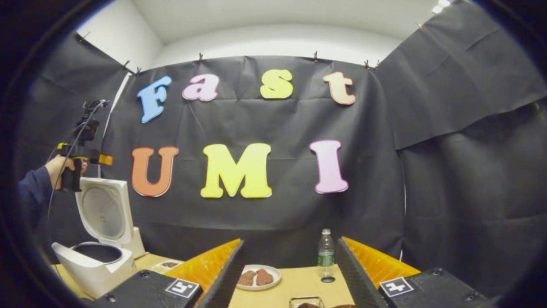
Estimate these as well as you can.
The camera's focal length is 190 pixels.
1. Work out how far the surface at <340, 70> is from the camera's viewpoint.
44.9 inches
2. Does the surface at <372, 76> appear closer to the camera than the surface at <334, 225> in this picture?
No
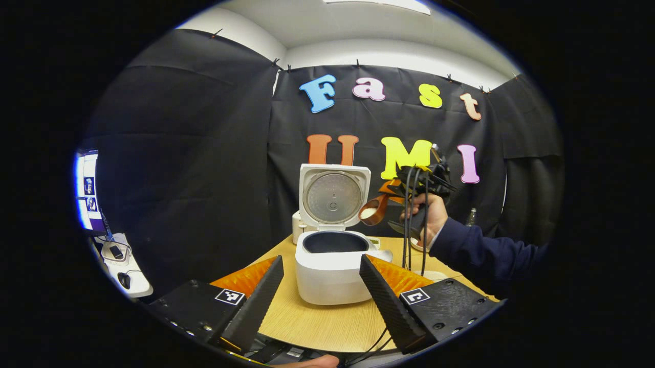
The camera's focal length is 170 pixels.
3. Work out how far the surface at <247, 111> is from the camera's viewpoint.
30.9 inches
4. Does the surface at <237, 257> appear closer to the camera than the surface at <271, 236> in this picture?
Yes
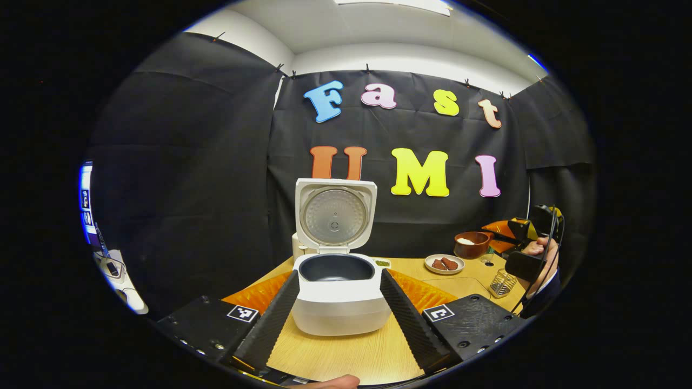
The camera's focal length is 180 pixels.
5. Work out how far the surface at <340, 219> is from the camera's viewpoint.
19.6 inches
